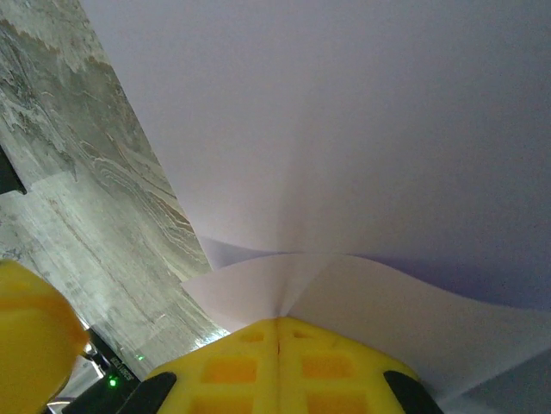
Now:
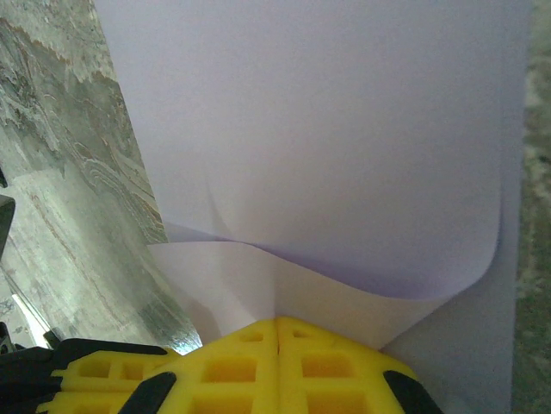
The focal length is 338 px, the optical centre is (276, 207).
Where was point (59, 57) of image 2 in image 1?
[49, 47]
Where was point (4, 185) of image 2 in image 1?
[24, 192]
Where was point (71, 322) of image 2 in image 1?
[106, 320]
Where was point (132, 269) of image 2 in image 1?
[157, 271]
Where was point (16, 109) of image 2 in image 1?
[19, 113]
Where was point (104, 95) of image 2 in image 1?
[101, 83]
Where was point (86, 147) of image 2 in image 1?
[92, 145]
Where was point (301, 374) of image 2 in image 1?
on the gripper
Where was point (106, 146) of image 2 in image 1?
[112, 141]
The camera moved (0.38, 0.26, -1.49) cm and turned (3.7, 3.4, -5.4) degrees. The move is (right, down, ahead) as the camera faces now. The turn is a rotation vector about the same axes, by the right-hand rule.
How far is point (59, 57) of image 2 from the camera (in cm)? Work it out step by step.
In image 1: (49, 47)
Lens distortion: small
With the camera's turn undone = (49, 47) rotated by (-3.7, -3.4, 5.4) degrees = (42, 46)
Parallax in x = 42 − 59 = -17 px
Pixels from centre = 42 − 276 = -234 px
Depth = (focal length × move right − pixels from centre × move ahead) / parallax = (338 × 0.38 − (-234) × (-1.49)) / (-17) = (128.44 − 348.66) / (-17) = -220.22 / (-17) = 13.0 cm
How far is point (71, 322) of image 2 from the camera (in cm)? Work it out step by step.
In image 1: (106, 320)
Lens distortion: small
With the camera's turn undone = (106, 320) rotated by (-3.7, -3.4, 5.4) degrees = (64, 331)
Parallax in y = 331 − 322 = 9 px, too small to triangulate
Estimated depth ≈ 30.7 cm
